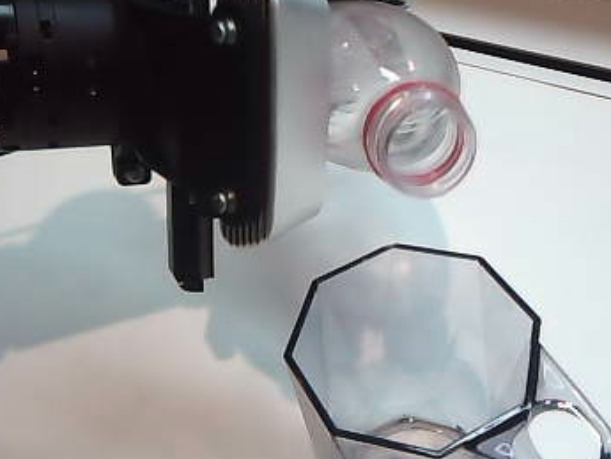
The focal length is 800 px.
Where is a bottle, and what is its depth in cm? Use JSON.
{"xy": [401, 126], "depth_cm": 23.6}
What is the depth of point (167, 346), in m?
0.387
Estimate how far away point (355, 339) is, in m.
0.301
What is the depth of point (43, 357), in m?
0.388
